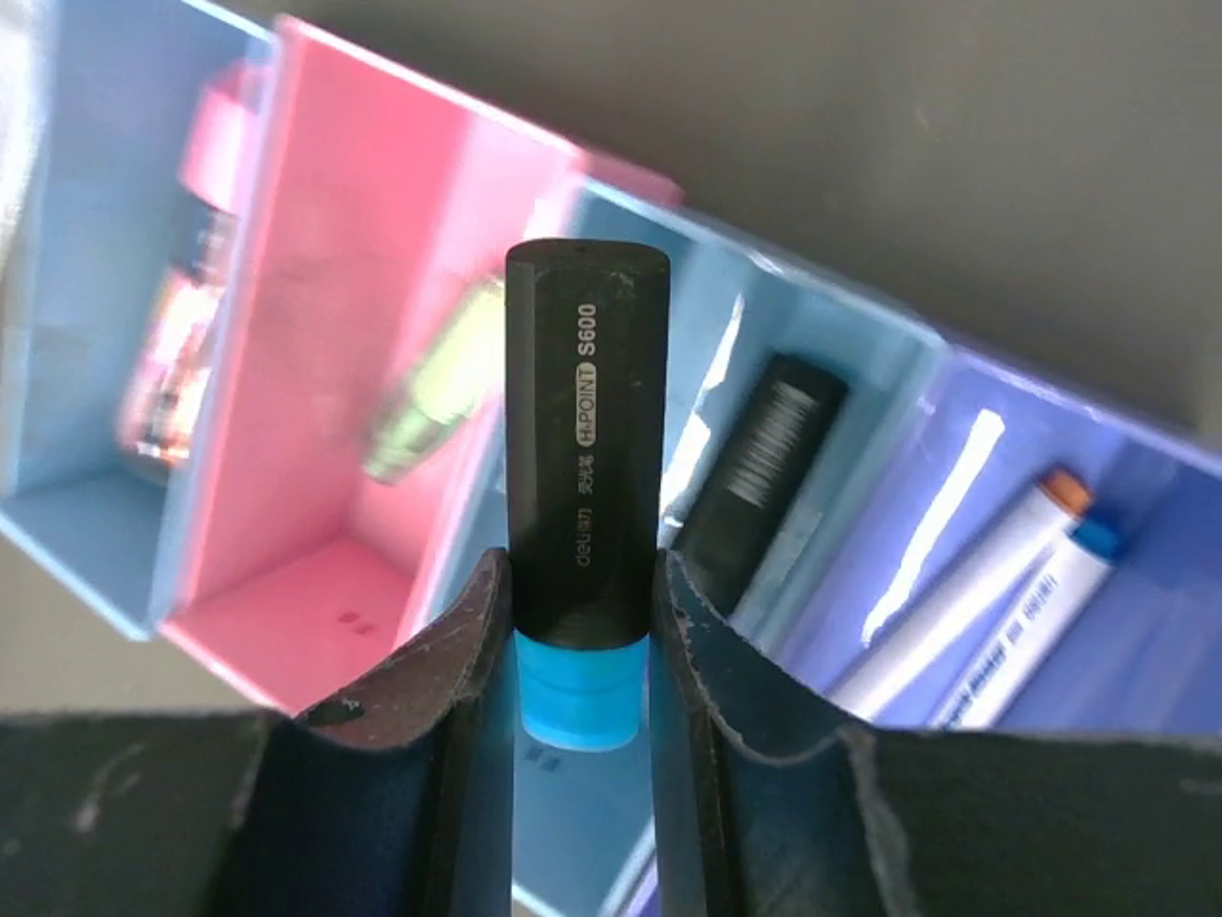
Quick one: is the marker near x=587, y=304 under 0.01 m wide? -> Nope.
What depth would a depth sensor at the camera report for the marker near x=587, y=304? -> ~0.11 m.
